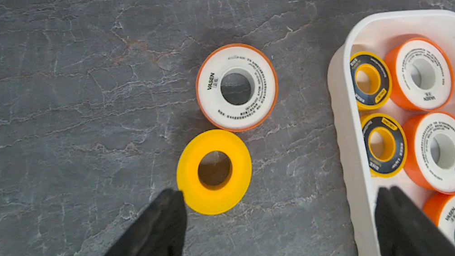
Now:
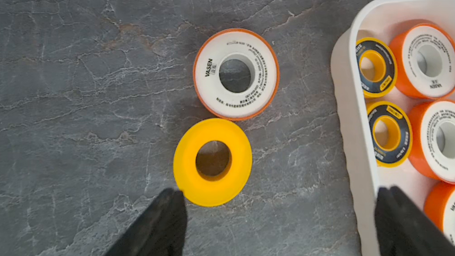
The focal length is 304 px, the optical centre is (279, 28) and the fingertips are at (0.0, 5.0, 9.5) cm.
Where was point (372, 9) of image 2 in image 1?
[366, 24]
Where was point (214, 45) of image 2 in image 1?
[216, 59]
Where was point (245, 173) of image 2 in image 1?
[245, 183]
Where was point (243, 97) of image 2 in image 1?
[243, 110]
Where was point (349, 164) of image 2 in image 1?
[346, 174]
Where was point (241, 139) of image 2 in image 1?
[241, 150]
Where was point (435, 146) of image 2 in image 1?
[430, 157]
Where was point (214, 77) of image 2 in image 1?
[216, 90]
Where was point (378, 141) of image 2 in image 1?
[374, 152]
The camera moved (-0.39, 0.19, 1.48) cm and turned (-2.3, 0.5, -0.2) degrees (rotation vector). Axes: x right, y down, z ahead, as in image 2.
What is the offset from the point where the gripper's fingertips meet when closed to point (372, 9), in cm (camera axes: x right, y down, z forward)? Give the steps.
Match in image 1: (366, 24)
Lens distortion: small
Without the rotation = (366, 24) rotated by (2.3, -0.5, 0.2) degrees = (363, 12)
Disparity in x = 363 - 372 = -9 px, too small to triangulate
Depth by eye ≈ 25.5 cm
Right of the camera = (x - centre x) × depth / focal length = (372 - 279) × 25.5 / 304 = 7.8 cm
Down from the camera = (y - centre y) × depth / focal length = (9 - 28) × 25.5 / 304 = -1.6 cm
From the fingertips = (right, down, depth) - fingertips = (7.8, -1.6, 25.5) - (0.0, 5.0, 9.5) = (7.8, -6.6, 16.0) cm
If I closed now, would that point be between the fingertips? no
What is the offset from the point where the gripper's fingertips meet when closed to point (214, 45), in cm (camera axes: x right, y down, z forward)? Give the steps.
Match in image 1: (216, 59)
Lens distortion: small
Without the rotation = (216, 59) rotated by (2.3, -0.5, 0.2) degrees = (213, 47)
Disparity in y = 47 - 45 = 2 px, too small to triangulate
Depth by eye ≈ 25.2 cm
Right of the camera = (x - centre x) × depth / focal length = (214 - 279) × 25.2 / 304 = -5.4 cm
Down from the camera = (y - centre y) × depth / focal length = (45 - 28) × 25.2 / 304 = 1.4 cm
From the fingertips = (right, down, depth) - fingertips = (-5.4, 1.4, 25.2) - (0.0, 5.0, 9.5) = (-5.4, -3.6, 15.7) cm
If I closed now, would that point be between the fingertips? no
